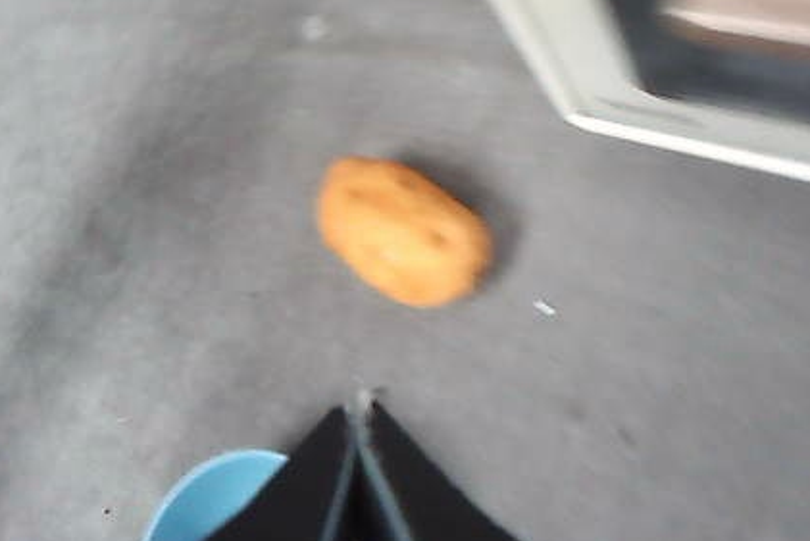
1. How long is a straight line from the fingertips to the small orange-tan potato, in millimeters? Leave out the unit.
268
